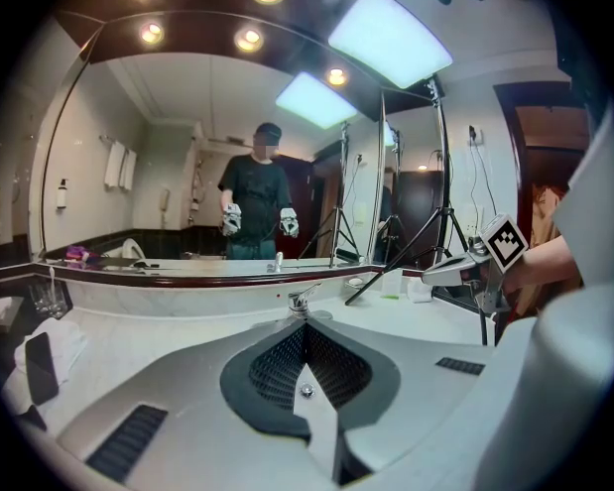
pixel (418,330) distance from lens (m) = 0.40
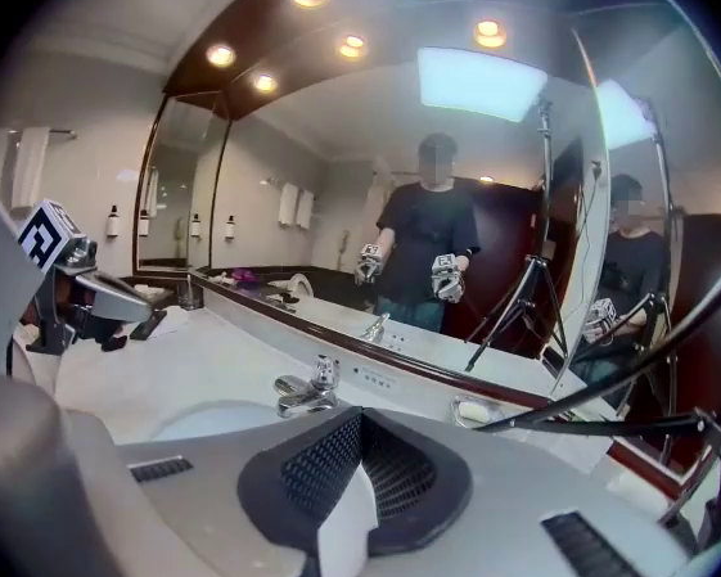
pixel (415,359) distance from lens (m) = 0.37
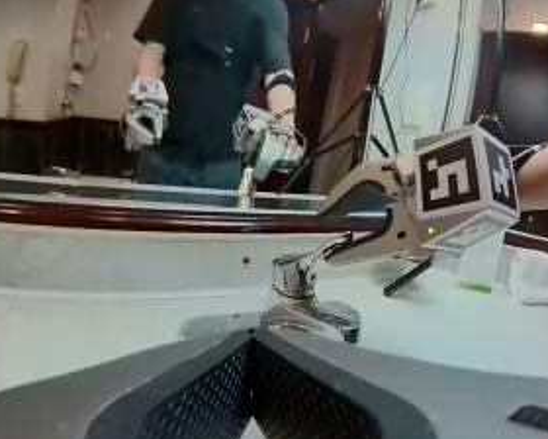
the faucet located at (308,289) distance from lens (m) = 0.36
